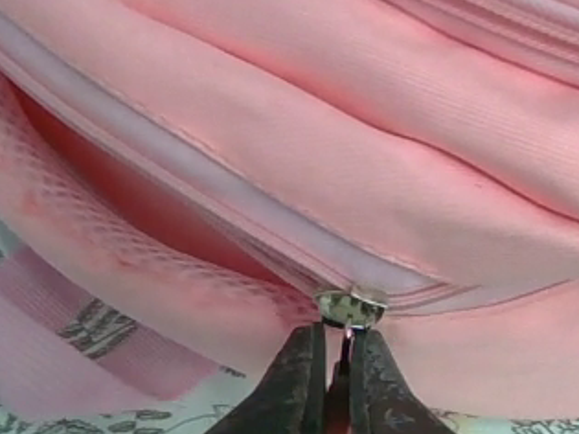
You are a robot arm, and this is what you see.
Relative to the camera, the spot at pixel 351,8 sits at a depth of 13.9 cm.
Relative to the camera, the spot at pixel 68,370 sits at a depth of 21.8 cm.
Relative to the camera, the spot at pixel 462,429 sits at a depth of 22.1 cm.
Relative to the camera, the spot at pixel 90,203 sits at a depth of 17.5 cm.
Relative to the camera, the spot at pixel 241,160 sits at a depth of 14.4 cm.
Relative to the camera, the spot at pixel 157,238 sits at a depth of 17.1 cm.
